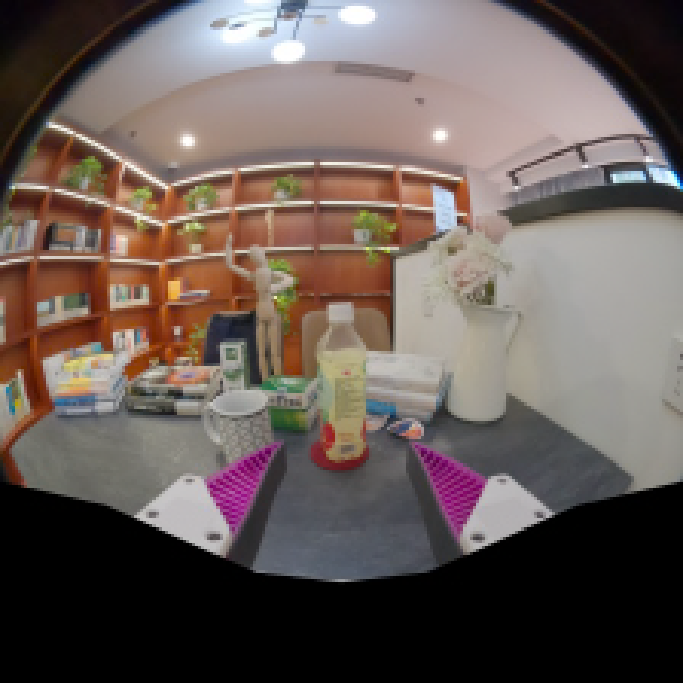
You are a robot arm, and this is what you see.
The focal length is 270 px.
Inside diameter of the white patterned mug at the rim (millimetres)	70 mm
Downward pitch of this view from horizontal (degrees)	12°
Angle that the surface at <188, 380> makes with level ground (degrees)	2°
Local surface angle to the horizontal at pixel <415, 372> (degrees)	3°
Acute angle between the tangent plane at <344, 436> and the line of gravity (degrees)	1°
